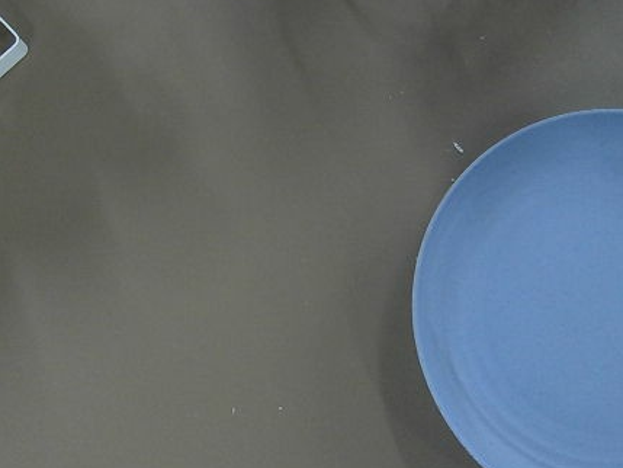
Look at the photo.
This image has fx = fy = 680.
depth at the blue plate located at column 597, row 332	15.4in
the point at column 240, row 124 depth from viewpoint	16.3in
spatial distance the blue plate located at column 597, row 332 to the point at column 240, row 124	9.5in
3D dist the point at column 105, row 60 to the point at column 353, row 198	7.0in
depth reading for the point at column 238, row 50	16.6in
the point at column 353, row 198 depth (from camera)	16.0in
range the point at column 593, row 42 to the point at column 192, row 273	11.1in
